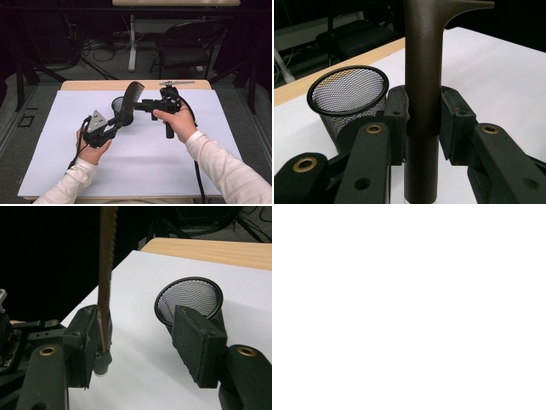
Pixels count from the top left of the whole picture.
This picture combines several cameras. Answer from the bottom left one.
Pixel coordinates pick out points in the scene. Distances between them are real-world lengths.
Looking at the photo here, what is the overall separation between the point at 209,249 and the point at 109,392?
0.414 m

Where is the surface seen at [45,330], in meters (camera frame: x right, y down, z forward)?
(-0.103, 0.026, 0.202)

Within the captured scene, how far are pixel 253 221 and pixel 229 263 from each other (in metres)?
1.312

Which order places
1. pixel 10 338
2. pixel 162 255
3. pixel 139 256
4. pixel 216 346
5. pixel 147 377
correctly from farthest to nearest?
pixel 139 256
pixel 162 255
pixel 147 377
pixel 10 338
pixel 216 346

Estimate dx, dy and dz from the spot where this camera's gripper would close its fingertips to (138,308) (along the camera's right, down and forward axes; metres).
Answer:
(0.005, -0.005, 0.313)

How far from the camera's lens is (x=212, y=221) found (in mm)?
1552

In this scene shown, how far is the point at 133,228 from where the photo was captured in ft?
4.936

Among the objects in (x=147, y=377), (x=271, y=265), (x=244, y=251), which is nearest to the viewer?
(x=147, y=377)

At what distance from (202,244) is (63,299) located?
2.784ft

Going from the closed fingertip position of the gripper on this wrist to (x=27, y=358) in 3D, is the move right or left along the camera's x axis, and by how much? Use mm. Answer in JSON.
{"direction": "left", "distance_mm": 113}

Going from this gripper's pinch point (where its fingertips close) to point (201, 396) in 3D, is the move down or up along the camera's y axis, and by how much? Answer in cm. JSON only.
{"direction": "down", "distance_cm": 11.6}

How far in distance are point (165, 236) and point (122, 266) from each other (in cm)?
113.5

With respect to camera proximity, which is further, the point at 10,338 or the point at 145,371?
the point at 145,371

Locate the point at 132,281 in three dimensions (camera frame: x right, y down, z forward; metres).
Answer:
(-0.009, -0.072, 0.498)

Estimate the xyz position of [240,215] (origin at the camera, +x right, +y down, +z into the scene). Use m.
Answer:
(0.819, -0.730, 1.529)

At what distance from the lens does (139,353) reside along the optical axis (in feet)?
1.147

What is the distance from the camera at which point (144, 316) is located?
15.79 inches

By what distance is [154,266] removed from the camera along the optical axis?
0.500 metres

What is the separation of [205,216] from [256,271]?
1.399 meters

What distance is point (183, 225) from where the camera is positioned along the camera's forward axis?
1.655 m

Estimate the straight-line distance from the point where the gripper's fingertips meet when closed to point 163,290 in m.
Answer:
0.181

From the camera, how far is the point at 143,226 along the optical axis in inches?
60.53

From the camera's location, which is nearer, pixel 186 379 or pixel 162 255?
pixel 186 379

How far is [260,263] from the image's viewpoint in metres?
0.394

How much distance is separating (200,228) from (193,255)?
131.7 cm

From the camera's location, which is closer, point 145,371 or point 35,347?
point 35,347

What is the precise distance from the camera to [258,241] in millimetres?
1282
